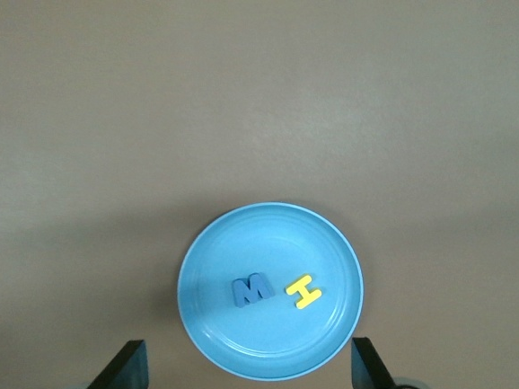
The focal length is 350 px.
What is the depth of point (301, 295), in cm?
38.7
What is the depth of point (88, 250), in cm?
37.8
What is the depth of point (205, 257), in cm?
37.3
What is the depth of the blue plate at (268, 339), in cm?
37.3
